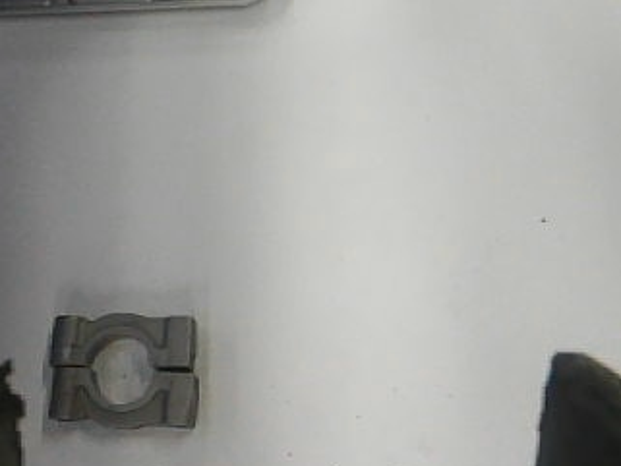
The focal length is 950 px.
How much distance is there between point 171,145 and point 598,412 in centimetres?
29.6

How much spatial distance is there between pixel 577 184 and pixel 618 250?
0.095 ft

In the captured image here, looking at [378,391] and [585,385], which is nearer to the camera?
[585,385]

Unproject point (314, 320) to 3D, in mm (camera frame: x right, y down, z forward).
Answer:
(1, 32, 356)

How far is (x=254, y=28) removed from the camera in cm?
39.5

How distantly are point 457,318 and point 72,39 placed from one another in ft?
0.644

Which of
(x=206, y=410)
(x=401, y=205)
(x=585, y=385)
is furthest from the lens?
(x=401, y=205)

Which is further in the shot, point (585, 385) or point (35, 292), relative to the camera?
point (35, 292)

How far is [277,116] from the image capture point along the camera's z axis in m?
0.382

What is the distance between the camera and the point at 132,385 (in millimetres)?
345

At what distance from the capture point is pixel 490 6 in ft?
1.295

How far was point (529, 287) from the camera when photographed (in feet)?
1.170

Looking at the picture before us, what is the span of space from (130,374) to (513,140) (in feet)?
0.565

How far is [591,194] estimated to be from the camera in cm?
36.7

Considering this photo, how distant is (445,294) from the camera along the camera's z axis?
1.170ft

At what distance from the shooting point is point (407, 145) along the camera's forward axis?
37.6cm

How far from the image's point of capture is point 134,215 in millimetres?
371

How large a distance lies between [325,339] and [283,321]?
0.68 inches

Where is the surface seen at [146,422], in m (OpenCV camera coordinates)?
(-0.058, 0.067, 0.335)

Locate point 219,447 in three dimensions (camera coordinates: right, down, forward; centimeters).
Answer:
(-3.3, 7.7, 34.2)

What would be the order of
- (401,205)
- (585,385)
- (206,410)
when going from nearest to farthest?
(585,385) < (206,410) < (401,205)

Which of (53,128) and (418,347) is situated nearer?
(418,347)

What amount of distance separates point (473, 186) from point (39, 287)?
0.172m
